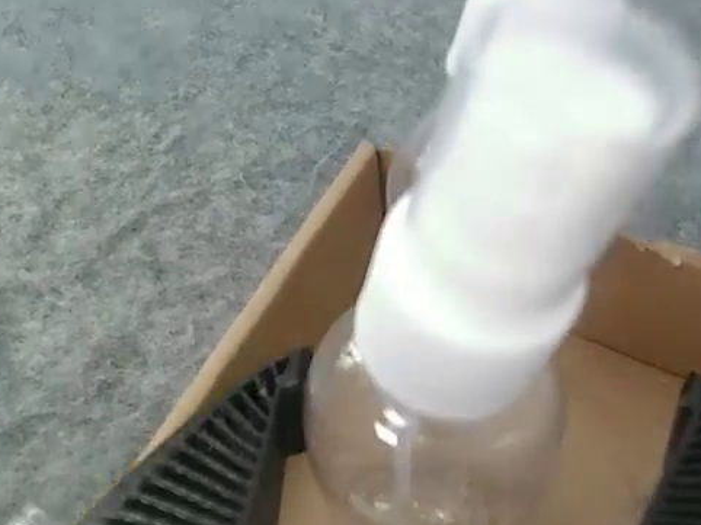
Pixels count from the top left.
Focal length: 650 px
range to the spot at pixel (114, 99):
29.4cm
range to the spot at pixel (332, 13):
32.1cm
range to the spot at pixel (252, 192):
26.1cm
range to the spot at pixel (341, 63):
30.2cm
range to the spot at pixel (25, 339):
23.0cm
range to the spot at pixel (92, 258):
24.8cm
